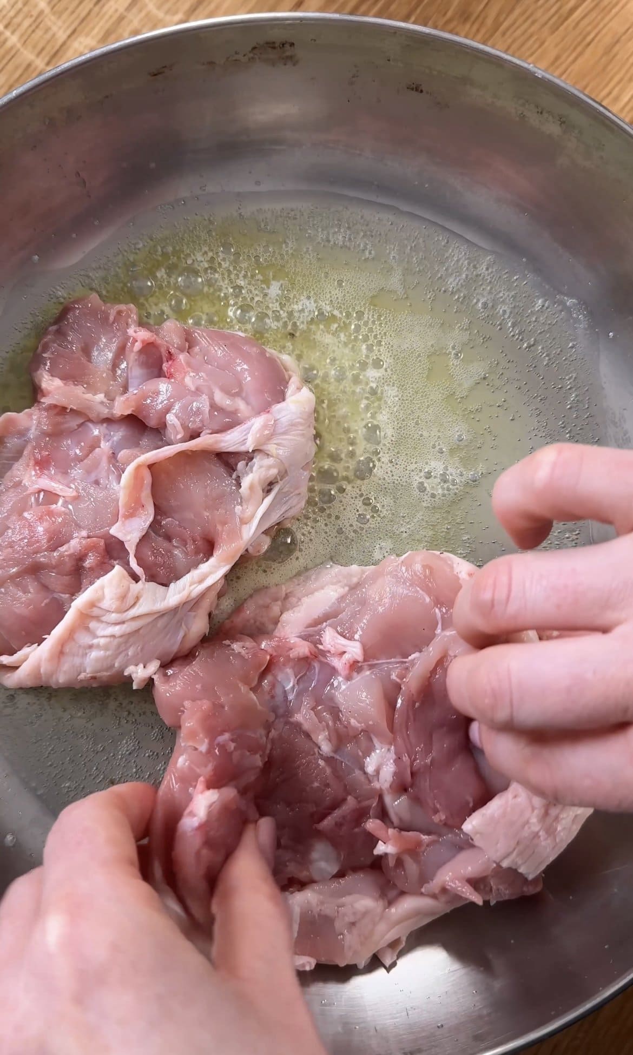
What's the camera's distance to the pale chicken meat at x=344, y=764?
The pale chicken meat at x=344, y=764 sits about 26.3 cm away.
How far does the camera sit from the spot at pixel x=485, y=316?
Maybe 32.6 cm.
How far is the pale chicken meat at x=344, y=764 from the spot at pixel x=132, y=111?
21.9 cm or so.
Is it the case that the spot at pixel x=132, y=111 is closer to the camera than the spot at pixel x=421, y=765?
no
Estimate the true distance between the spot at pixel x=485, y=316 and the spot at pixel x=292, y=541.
It's about 10.7 cm.
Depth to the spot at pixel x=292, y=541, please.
Looks like 30.9 cm.
